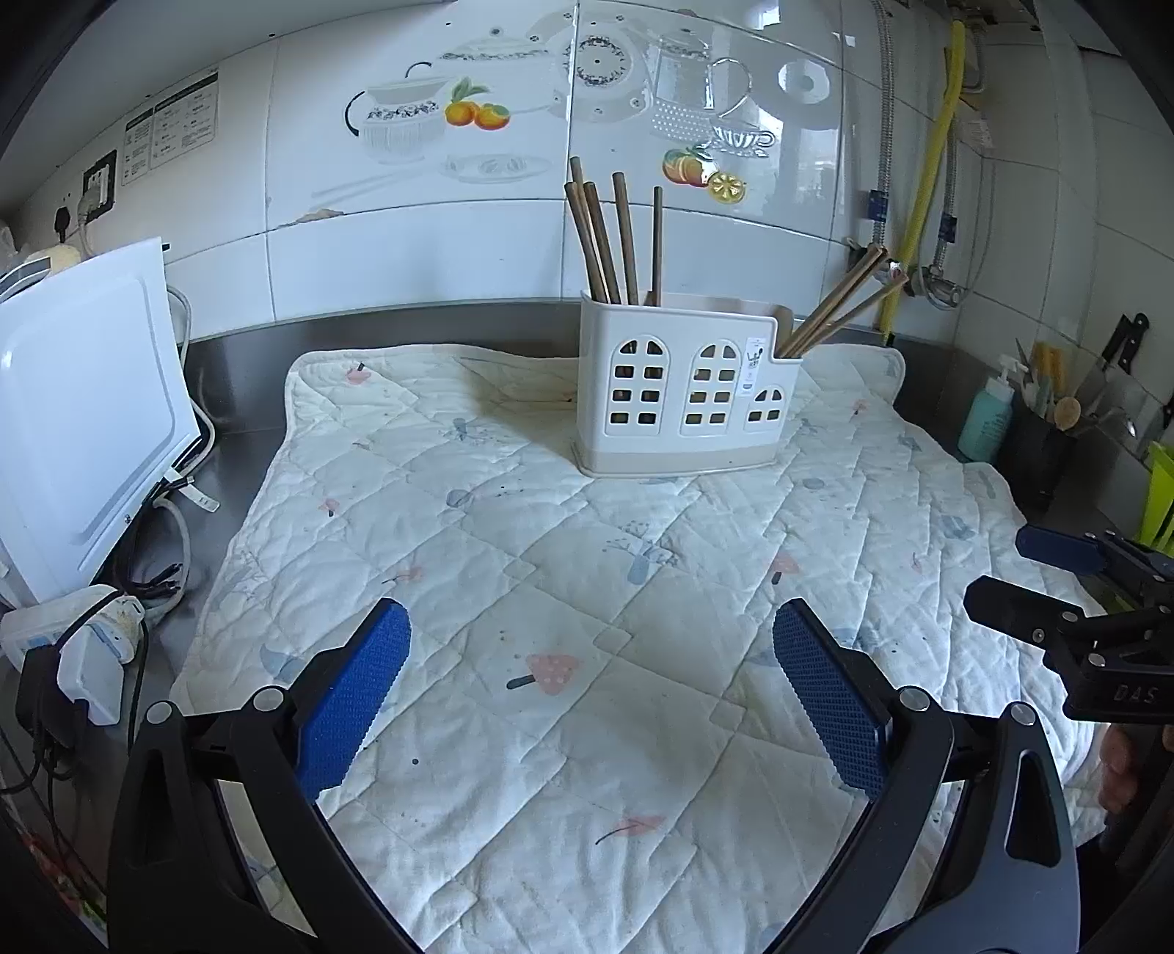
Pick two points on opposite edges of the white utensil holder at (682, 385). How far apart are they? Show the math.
Actual span ≈ 15.7 cm
Opposite edges: (684, 474), (692, 295)
Apparent span = √((692 − 684)² + (474 − 295)²) = 179 px
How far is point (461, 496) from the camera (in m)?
0.34
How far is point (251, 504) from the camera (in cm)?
31.8
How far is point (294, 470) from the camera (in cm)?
35.3
